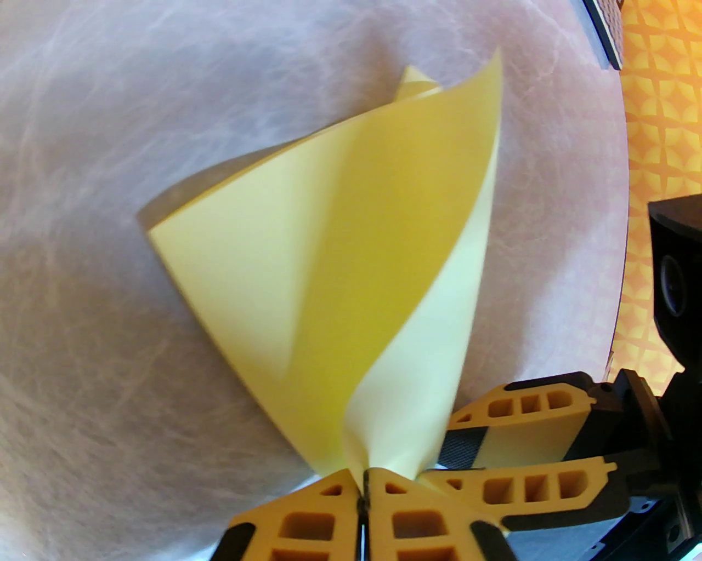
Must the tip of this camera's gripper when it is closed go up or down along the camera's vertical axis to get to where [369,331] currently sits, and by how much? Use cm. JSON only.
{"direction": "up", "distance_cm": 3.7}

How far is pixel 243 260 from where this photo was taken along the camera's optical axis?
0.066m

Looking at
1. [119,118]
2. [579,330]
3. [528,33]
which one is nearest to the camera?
[119,118]

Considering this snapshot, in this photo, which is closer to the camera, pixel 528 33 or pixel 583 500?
pixel 583 500

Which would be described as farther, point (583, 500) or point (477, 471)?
point (477, 471)

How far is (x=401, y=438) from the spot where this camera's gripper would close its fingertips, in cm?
2.1

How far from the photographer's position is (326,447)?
0.290ft

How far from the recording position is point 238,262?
2.60 inches

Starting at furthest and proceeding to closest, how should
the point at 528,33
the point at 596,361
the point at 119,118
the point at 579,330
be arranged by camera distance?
the point at 596,361 → the point at 579,330 → the point at 528,33 → the point at 119,118

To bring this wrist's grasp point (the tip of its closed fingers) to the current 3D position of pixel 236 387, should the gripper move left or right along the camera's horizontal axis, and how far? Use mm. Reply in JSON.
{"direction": "left", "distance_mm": 20}

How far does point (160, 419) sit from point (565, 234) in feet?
0.707

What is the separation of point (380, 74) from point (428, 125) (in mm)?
18

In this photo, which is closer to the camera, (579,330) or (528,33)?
(528,33)

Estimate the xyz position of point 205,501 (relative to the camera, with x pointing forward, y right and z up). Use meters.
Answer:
(0.074, -0.036, -0.051)

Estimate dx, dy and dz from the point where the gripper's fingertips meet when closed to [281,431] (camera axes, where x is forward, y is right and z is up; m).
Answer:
(-0.007, -0.012, 0.012)

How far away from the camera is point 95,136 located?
0.148 ft

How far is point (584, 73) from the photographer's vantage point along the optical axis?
0.628 ft

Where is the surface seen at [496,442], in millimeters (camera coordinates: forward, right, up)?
(121, 54, -56)

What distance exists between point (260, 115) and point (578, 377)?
0.146 m

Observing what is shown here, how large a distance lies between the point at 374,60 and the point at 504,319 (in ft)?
0.387

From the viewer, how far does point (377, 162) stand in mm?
79

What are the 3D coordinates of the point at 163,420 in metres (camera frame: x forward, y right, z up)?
(0.064, -0.038, -0.026)

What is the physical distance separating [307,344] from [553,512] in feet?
0.266

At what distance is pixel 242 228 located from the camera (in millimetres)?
64

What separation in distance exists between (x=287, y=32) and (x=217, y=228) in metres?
0.045

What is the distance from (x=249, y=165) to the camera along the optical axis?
0.066 metres

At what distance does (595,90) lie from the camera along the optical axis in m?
0.214
